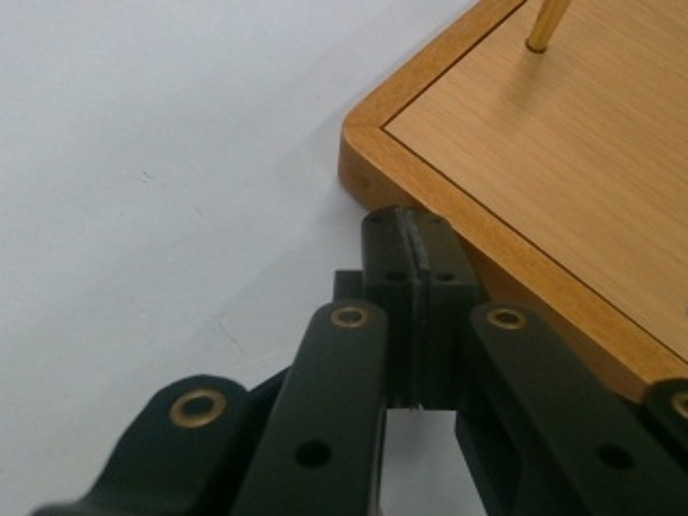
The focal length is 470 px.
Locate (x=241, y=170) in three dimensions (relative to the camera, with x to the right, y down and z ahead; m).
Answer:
(-0.027, -0.023, 0.125)

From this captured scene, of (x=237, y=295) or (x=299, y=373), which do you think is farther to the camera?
(x=237, y=295)

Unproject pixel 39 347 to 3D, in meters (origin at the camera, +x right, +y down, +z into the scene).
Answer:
(-0.066, 0.019, 0.104)

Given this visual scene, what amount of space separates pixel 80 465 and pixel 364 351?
0.069 meters

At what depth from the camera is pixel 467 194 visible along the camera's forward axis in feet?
0.331

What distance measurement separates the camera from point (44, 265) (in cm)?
11.1

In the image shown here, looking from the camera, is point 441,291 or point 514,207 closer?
point 441,291

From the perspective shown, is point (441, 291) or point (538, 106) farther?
point (538, 106)

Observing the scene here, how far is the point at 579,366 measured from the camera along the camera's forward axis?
0.061 meters

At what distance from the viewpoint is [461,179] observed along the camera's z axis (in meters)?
0.102

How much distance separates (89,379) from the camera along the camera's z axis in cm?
10.2

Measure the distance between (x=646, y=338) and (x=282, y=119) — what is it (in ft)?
0.343

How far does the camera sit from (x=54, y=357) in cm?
10.3

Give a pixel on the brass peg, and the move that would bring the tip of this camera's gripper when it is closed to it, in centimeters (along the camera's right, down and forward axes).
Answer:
(547, 24), offset (4.0, -5.4, 0.5)

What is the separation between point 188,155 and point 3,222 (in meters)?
0.045

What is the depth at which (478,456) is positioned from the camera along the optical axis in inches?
2.84

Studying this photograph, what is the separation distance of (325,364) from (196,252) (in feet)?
0.208

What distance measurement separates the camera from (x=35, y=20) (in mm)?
141
